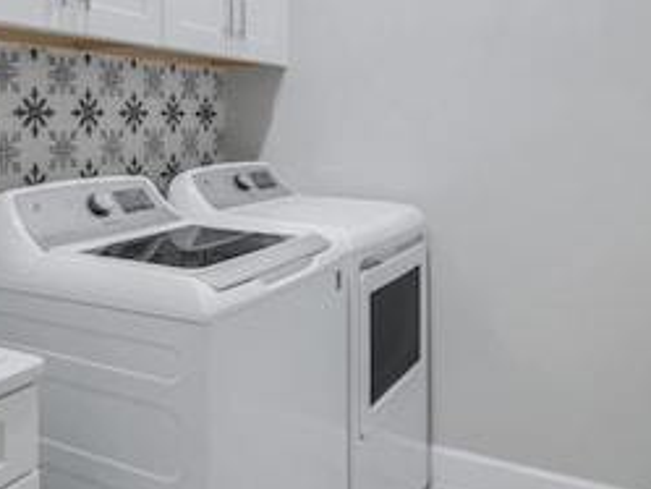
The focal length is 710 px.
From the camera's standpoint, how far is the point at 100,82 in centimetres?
208

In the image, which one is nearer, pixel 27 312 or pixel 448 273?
pixel 27 312

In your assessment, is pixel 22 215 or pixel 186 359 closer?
pixel 186 359

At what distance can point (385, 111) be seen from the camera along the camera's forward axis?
247 cm

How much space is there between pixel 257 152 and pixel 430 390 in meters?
1.05

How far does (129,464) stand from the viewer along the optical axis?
4.59 ft

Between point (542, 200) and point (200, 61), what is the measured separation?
1.22m

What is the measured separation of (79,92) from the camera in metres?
2.00

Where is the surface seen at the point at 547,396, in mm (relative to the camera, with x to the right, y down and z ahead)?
(677, 449, 2408)

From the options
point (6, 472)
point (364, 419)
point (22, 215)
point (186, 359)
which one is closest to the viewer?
point (6, 472)

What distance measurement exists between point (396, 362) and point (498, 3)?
1.16 m

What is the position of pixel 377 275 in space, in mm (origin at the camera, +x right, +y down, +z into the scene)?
(133, 72, 2018)

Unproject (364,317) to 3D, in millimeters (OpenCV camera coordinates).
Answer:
(92, 178, 1940)

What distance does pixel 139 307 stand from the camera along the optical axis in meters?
1.34

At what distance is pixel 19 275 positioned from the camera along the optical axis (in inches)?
57.8

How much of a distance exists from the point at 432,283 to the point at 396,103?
623mm

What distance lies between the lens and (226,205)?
221 centimetres

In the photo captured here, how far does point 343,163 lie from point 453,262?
506 millimetres

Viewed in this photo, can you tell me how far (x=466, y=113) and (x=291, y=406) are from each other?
121cm

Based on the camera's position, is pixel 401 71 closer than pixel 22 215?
No

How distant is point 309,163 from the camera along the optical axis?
262 centimetres

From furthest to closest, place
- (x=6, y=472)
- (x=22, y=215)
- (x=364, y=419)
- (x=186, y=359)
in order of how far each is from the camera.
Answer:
(x=364, y=419) → (x=22, y=215) → (x=186, y=359) → (x=6, y=472)

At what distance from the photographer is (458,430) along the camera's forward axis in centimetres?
255
